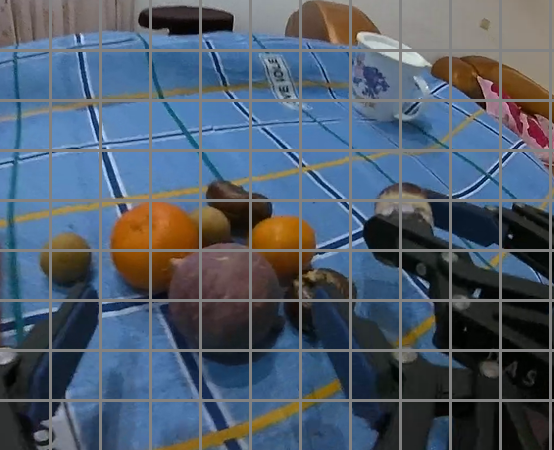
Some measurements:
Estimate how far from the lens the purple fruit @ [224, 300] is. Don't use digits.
one hundred twenty-four millimetres
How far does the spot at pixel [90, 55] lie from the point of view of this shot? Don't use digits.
two hundred eighty-six millimetres
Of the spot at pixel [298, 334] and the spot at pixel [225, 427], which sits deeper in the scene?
the spot at pixel [298, 334]
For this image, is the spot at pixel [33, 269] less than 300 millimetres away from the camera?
yep
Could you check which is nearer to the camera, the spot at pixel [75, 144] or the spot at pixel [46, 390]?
the spot at pixel [46, 390]
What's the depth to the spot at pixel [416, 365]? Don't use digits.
seventy-six millimetres
